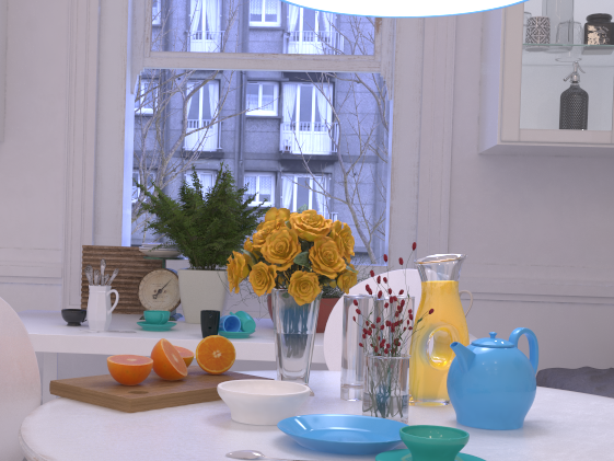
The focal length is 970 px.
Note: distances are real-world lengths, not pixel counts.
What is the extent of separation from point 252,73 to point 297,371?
17.9 ft

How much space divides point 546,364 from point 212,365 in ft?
7.06

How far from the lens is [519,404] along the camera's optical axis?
4.95 ft

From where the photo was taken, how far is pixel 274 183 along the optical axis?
701cm

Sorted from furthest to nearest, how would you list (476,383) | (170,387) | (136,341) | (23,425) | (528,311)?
1. (528,311)
2. (136,341)
3. (170,387)
4. (476,383)
5. (23,425)

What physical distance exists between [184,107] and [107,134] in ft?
5.63

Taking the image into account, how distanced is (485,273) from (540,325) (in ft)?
0.92

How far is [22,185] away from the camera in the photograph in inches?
145

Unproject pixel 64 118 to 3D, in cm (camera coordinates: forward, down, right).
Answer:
(367, -43, -93)

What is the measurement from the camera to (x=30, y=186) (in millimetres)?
3674

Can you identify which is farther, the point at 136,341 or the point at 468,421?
the point at 136,341

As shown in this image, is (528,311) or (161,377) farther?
(528,311)

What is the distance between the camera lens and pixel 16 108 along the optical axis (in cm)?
367

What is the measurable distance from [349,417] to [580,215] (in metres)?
2.41

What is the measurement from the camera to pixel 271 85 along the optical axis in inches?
276

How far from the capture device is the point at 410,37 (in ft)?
12.1

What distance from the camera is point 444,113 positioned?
12.0ft

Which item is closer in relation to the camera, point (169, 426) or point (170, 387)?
point (169, 426)

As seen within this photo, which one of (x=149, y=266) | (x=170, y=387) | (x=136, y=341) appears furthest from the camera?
(x=149, y=266)

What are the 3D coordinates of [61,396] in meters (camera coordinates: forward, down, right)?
(1.65, 0.29, -0.42)

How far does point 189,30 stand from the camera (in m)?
3.82

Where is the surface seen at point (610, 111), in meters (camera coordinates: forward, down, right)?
(3.26, -0.39, 0.99)

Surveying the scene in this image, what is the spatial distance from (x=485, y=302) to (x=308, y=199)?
345cm
